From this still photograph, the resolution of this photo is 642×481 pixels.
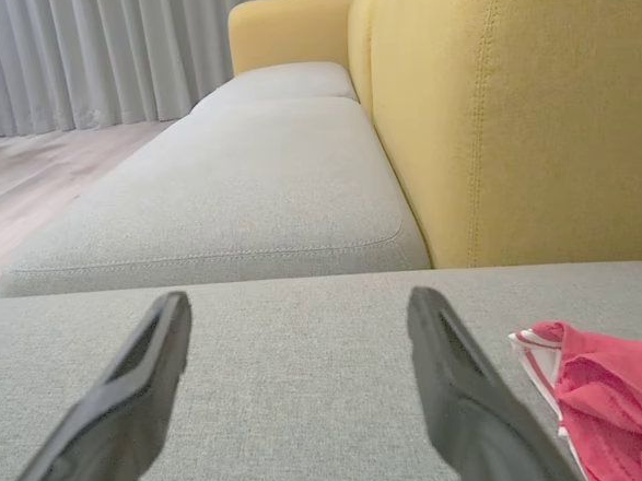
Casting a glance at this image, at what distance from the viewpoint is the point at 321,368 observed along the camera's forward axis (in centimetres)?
33.1

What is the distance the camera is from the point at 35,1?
11.559 feet

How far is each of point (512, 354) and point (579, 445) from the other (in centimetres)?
9.3

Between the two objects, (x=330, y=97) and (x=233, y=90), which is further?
(x=233, y=90)

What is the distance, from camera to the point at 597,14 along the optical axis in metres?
0.49

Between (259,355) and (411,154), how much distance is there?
21.04 inches

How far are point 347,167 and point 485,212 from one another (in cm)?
32.8

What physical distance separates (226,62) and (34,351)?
11.826 feet

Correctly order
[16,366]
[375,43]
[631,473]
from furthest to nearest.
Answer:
[375,43] > [16,366] > [631,473]

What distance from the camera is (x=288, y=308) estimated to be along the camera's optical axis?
0.41 meters

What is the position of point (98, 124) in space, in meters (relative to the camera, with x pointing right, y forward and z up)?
(-1.599, 3.833, 0.839)

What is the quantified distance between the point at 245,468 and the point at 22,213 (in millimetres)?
2110

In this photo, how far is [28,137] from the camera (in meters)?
3.66

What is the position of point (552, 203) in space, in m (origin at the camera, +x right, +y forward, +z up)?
(0.233, 0.557, 0.036)

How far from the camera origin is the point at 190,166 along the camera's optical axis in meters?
0.89

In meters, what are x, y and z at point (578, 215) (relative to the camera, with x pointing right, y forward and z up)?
(0.260, 0.560, 0.024)

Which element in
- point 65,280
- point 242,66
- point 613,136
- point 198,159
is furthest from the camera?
point 242,66

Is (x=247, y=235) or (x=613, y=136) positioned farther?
(x=247, y=235)

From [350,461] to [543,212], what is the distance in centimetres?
39.3

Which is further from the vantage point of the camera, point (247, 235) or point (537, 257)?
point (247, 235)

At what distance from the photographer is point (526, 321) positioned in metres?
0.37

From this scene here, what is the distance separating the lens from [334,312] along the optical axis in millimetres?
405

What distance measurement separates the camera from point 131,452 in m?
0.08
